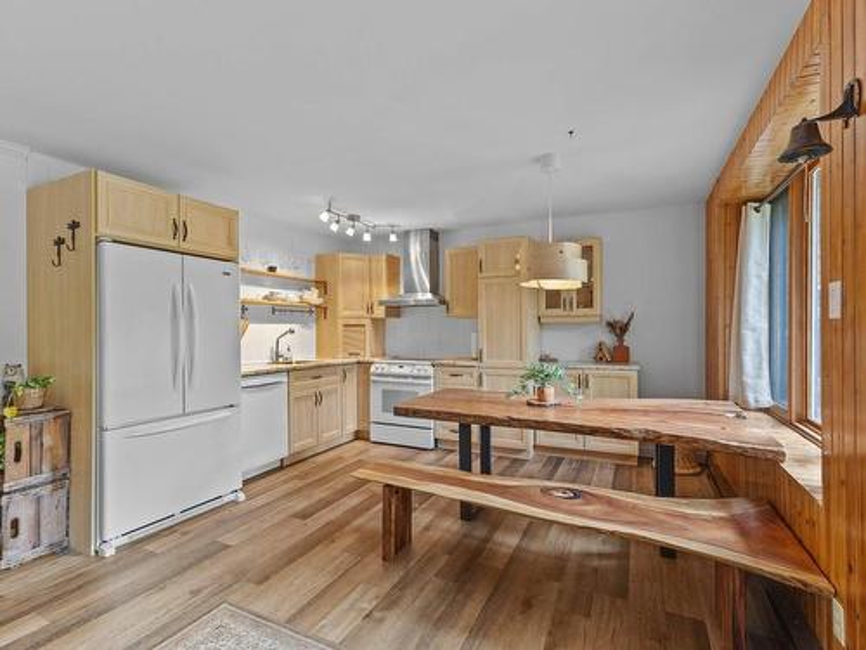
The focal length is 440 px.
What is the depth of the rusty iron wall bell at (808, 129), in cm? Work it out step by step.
Edges: (777, 161), (861, 94)
Physical span ≈ 33.2 cm
Apparent span = √((861 - 777)² + (161 - 94)²) = 107 px
Depth = focal length × physical span / apparent span = 440 × 33.2 / 107 = 136.5 cm
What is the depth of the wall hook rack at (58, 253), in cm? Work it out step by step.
Edges: (59, 235), (58, 267)
Physical span ≈ 19.4 cm
Apparent span = √((59 - 58)² + (267 - 235)²) = 32 px
Depth = focal length × physical span / apparent span = 440 × 19.4 / 32 = 266.8 cm
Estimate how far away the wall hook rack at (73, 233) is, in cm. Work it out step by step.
Edges: (73, 219), (73, 251)
Physical span ≈ 19.2 cm
Apparent span = 251 - 219 = 32 px
Depth = focal length × physical span / apparent span = 440 × 19.2 / 32 = 264.0 cm
